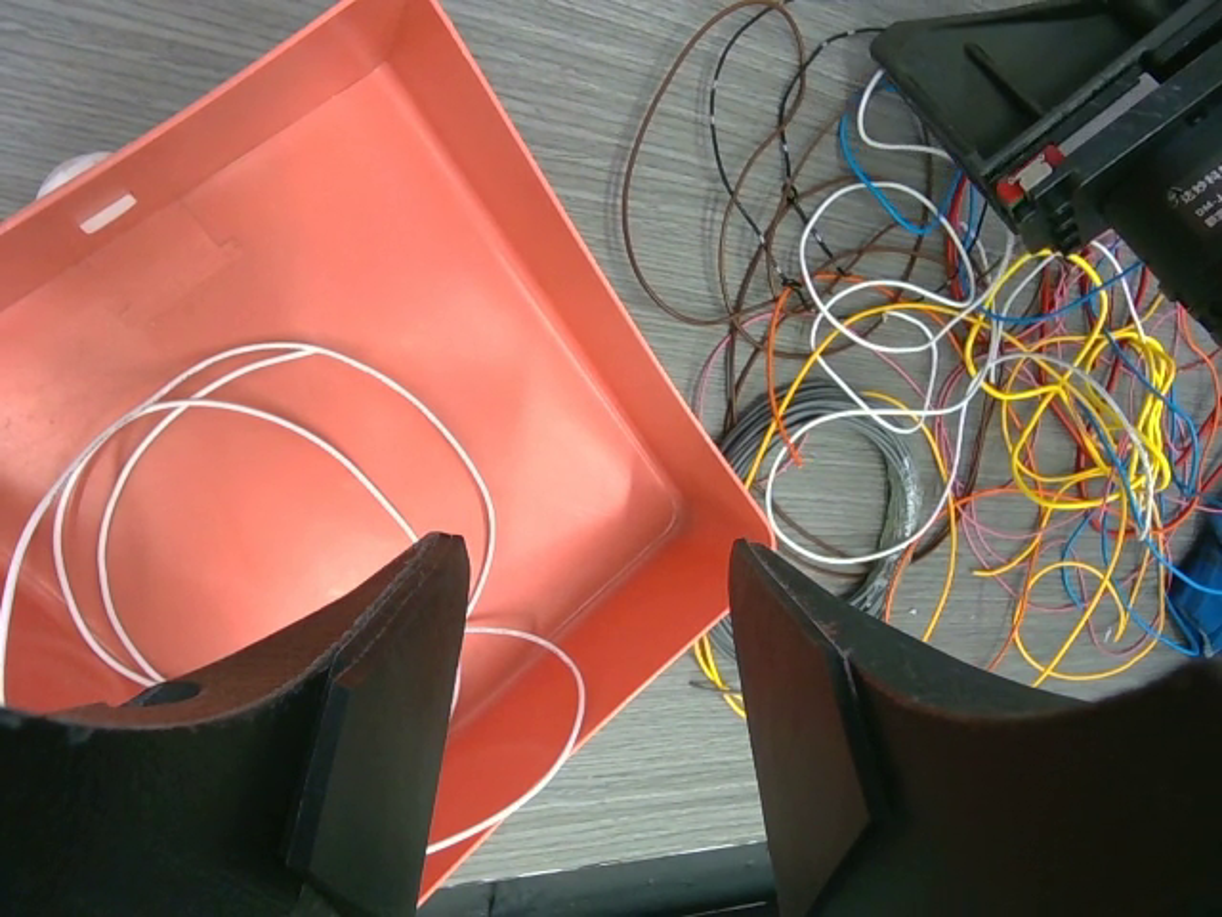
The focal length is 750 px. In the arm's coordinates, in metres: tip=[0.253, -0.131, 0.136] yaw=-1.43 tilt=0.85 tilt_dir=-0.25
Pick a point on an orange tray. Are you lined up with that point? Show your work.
Orange tray: pixel (350, 201)
Spot straight below the gripper: (459, 479)
Offset right in the picture: about -0.033 m
Offset up in the picture: about 0.089 m
Picture right, in the arm's axes = (cos(yaw), sin(yaw)) = (cos(-1.43), sin(-1.43)) = (0.140, -0.990)
Picture up, in the arm's axes = (-sin(yaw), cos(yaw)) = (0.990, 0.140)
Move = offset right * picture right + offset up * picture up = -0.033 * (0.140, -0.990) + 0.089 * (0.990, 0.140) = (0.083, 0.045) m
Goal = tip + move = (0.253, -0.131) + (0.083, 0.045) = (0.336, -0.086) m
Distance to move = sqrt(0.083^2 + 0.045^2) = 0.094 m
Lined up (within 0.02 m)? 0.094 >= 0.02, so no
